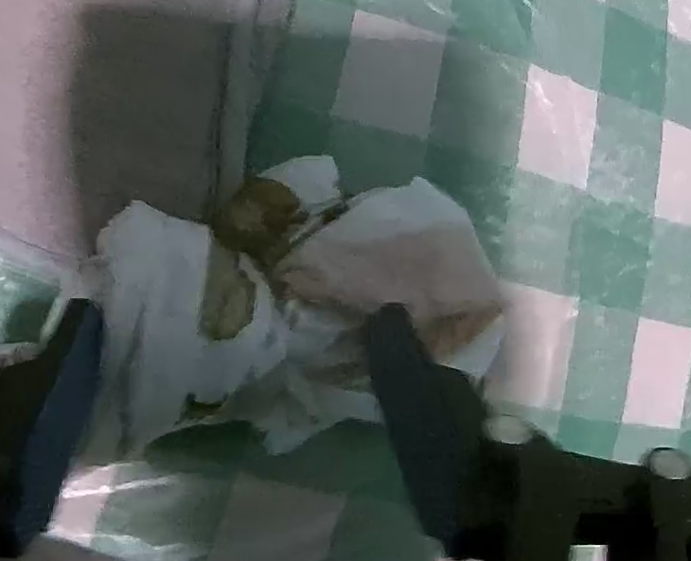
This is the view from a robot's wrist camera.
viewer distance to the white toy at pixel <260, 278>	12.5 cm
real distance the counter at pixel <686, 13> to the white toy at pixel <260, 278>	19.2 cm
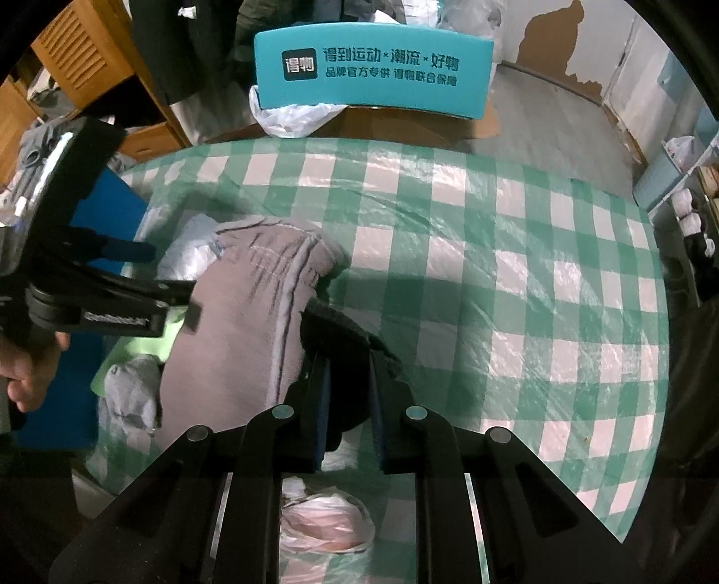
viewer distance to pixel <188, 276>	18.7 cm
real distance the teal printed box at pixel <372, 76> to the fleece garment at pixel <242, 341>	37.6 cm
